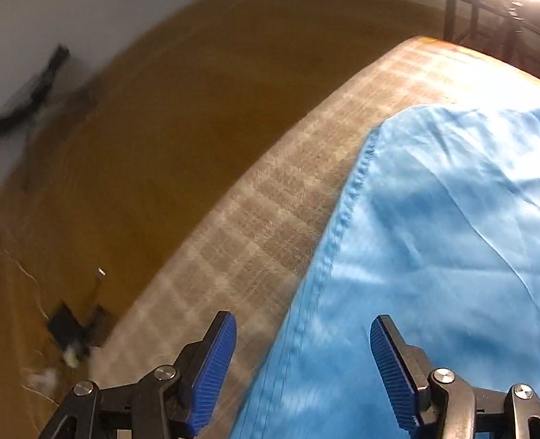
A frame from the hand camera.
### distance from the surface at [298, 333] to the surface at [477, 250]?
Approximately 0.137 meters.

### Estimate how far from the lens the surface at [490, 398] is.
Approximately 0.052 meters.

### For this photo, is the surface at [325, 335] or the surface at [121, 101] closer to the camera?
The surface at [325, 335].

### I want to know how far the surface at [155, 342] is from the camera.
Approximately 0.227 meters.

